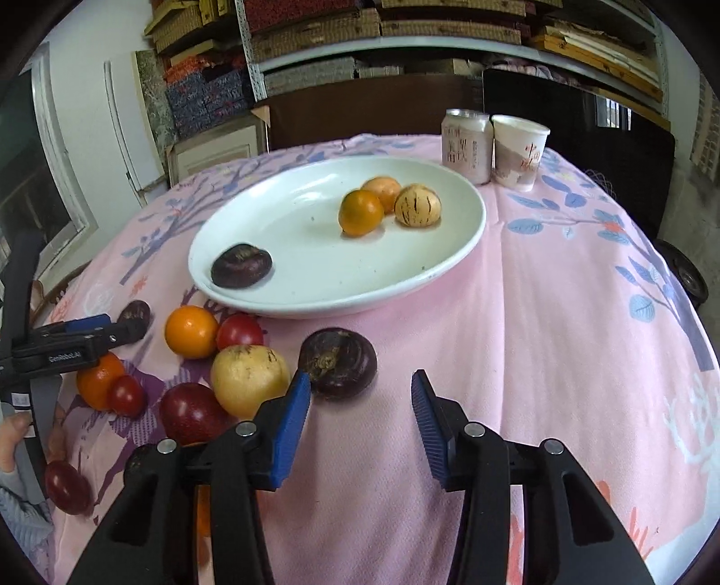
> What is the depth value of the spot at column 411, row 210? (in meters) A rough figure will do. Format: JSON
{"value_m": 0.21}
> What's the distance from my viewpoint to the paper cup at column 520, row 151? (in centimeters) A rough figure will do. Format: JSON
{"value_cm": 24}
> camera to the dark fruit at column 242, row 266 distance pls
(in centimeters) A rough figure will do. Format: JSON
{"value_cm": 18}
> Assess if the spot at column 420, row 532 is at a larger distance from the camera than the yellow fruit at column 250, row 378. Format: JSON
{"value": false}
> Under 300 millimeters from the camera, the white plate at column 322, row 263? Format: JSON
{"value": true}
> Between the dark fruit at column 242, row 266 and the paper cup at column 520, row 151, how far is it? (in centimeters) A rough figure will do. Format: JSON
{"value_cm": 31}
